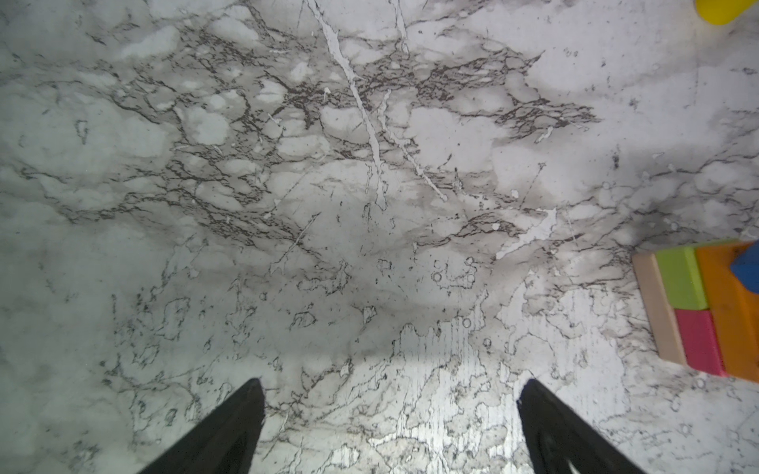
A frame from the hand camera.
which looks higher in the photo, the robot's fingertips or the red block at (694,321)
In the photo, the red block at (694,321) appears higher than the robot's fingertips.
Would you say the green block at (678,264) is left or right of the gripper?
Should be right.
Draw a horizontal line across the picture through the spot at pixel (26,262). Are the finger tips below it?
Yes.
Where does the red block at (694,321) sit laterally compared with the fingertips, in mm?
Probably 158 mm right.
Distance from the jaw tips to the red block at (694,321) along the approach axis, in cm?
About 4.2 cm.
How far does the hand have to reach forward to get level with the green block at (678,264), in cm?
I'd say 5.6 cm.
